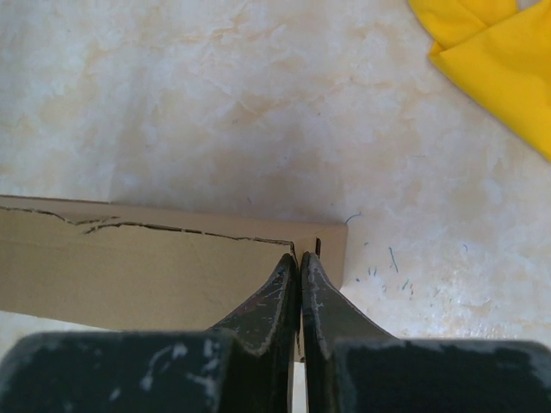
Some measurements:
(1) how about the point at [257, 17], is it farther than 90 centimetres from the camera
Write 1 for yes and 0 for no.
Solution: 0
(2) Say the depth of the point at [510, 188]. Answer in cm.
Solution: 31.9 centimetres
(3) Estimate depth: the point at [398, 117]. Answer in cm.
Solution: 34.8 centimetres
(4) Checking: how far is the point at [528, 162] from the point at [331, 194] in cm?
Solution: 18.2 centimetres
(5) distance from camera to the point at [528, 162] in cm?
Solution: 31.6 centimetres
